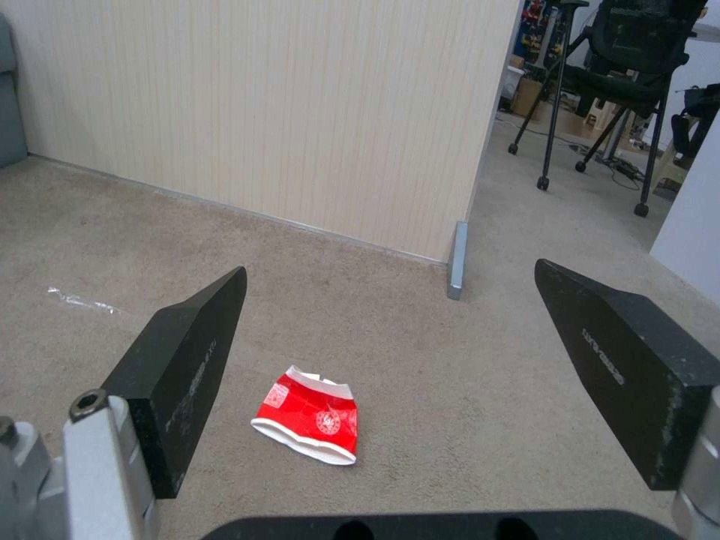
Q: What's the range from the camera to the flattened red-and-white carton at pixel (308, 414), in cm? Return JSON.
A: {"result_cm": 58.3}
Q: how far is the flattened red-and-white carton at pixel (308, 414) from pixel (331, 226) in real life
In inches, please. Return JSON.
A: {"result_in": 21.0}
